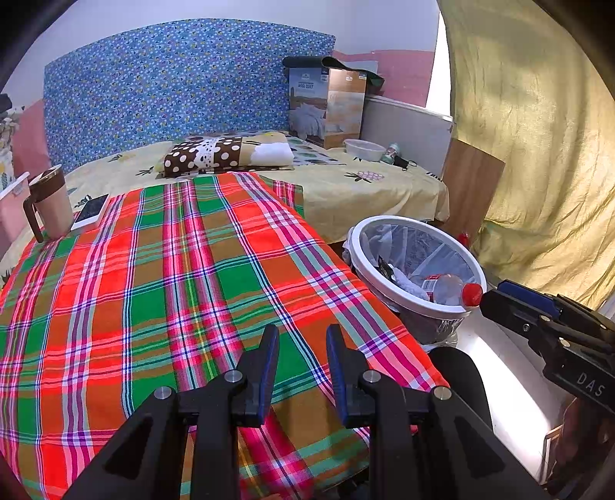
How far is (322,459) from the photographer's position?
118mm

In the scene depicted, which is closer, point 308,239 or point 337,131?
point 308,239

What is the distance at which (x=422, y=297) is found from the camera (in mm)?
281

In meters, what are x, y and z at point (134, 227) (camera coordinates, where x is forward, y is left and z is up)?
(0.302, 0.271, 0.068)

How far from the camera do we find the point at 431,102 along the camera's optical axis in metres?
0.88

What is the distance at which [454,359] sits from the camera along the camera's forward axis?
276 mm

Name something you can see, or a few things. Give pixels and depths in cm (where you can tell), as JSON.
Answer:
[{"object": "beige mug", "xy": [52, 207]}, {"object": "yellow curtain", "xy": [538, 154]}, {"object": "plastic bowl", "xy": [363, 148]}, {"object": "plaid blanket", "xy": [173, 277], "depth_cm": 24.4}, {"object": "bottle", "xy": [453, 290], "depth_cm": 27.4}, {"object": "boxed quilt", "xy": [326, 107], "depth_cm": 103.8}]

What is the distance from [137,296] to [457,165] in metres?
1.24

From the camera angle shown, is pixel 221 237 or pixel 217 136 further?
pixel 217 136

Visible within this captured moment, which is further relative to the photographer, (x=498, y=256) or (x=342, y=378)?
(x=498, y=256)

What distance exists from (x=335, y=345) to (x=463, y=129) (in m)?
1.26

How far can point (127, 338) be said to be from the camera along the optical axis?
17.5 centimetres

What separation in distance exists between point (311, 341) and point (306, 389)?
0.05m

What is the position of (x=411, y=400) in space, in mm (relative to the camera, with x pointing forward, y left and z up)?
(67, -37, -45)

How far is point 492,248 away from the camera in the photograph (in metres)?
0.86

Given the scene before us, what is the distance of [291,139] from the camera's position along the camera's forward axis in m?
1.28

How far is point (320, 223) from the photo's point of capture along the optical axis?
730 millimetres

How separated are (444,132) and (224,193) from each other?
3.538 feet
